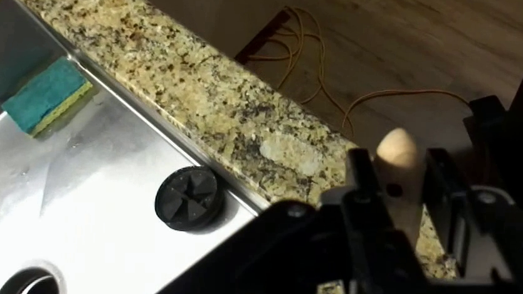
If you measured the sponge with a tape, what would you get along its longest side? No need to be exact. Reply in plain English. The real-world length of the sponge comes to approximately 11 centimeters.
